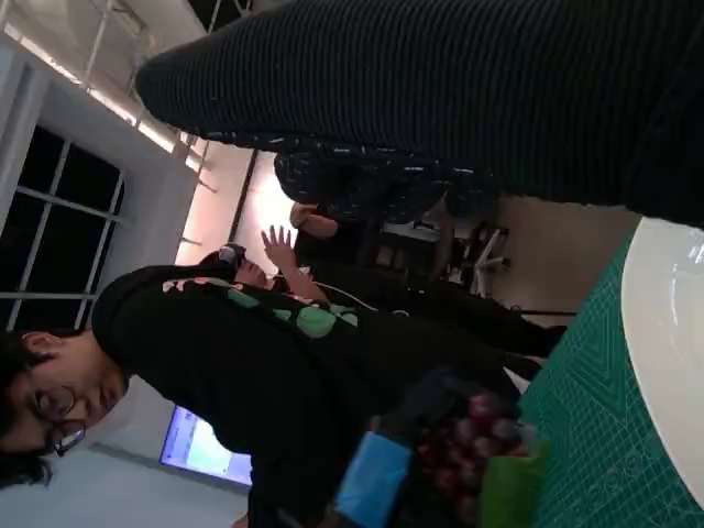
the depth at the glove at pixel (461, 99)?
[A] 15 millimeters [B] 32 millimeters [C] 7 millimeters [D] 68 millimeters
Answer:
D
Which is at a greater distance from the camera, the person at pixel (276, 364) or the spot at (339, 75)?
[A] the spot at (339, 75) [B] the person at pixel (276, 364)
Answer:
B
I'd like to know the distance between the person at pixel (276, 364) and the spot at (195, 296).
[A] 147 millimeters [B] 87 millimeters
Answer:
A
